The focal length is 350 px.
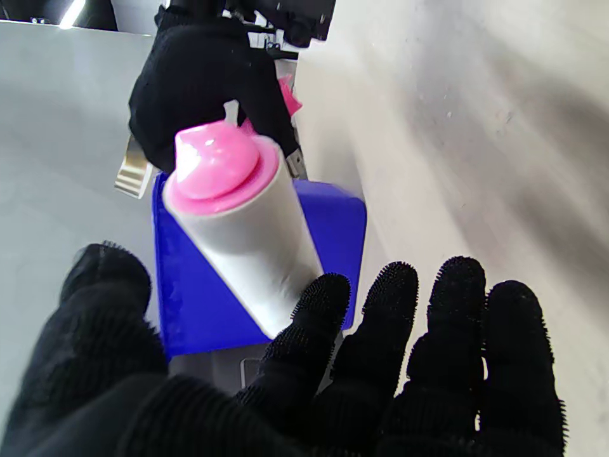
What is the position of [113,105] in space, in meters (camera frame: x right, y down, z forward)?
(-0.439, -0.284, 0.821)

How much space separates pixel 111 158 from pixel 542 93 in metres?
0.783

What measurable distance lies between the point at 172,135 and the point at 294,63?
0.878 m

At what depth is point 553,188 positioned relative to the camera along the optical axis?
7.28 inches

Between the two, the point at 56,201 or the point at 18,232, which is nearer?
the point at 18,232

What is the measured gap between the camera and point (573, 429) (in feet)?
0.557

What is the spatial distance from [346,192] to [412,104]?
0.180 metres

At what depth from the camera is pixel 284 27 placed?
225 millimetres

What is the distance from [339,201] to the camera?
1.422 feet

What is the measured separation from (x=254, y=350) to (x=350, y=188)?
0.290m

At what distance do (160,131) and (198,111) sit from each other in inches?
0.93

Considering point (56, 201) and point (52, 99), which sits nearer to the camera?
point (56, 201)

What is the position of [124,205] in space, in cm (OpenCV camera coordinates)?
(-34.6, -4.4, 68.3)

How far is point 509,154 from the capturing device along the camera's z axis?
0.215 meters

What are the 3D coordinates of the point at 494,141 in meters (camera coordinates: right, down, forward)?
(0.127, -0.058, 0.228)

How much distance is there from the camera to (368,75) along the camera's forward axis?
437mm

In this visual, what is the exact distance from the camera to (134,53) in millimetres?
872

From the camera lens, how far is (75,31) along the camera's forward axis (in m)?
0.864

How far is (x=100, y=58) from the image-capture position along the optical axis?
0.855 m

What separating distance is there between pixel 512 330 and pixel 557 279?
0.116m

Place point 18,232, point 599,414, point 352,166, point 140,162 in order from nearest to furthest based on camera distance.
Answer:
point 599,414, point 352,166, point 18,232, point 140,162

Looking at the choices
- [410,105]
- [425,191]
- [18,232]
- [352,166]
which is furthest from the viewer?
[18,232]

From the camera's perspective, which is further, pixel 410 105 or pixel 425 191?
pixel 410 105
